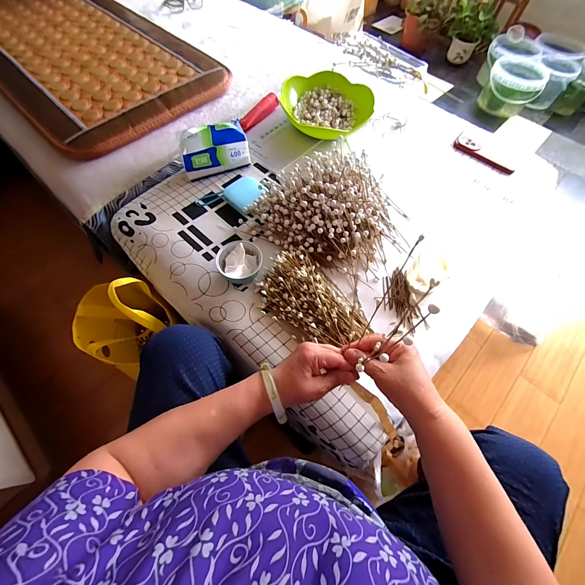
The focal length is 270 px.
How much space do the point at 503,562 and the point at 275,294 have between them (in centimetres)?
39.9

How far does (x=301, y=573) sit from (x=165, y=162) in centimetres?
75.9

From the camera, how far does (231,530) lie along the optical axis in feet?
0.641

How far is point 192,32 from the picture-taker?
0.862 metres

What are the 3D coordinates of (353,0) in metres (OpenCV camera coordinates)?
(0.333, -1.602, 1.484)

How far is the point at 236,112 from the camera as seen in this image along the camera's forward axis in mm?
727

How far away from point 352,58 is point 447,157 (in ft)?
1.220

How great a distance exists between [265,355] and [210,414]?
0.146m

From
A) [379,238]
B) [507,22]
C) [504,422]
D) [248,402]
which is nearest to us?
[248,402]

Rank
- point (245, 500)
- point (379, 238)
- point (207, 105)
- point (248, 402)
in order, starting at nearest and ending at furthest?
1. point (245, 500)
2. point (248, 402)
3. point (379, 238)
4. point (207, 105)

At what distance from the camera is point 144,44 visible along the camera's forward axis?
0.789 m

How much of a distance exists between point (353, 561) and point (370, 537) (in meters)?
0.033

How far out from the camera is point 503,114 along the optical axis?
1.540m

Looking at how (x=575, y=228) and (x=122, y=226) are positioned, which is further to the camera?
(x=575, y=228)

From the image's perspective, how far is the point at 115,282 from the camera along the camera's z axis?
46.7cm

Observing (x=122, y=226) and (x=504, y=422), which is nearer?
(x=122, y=226)

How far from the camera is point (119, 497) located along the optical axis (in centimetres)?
24.5

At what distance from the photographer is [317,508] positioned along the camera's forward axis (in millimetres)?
228

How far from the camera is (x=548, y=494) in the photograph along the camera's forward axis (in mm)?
318

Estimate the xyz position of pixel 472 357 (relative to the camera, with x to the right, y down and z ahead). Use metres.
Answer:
(0.586, 0.213, 0.880)

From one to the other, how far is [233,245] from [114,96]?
0.552 metres

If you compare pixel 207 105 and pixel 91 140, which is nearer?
pixel 91 140

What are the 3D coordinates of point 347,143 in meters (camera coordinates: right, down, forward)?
(0.134, -0.365, 0.664)
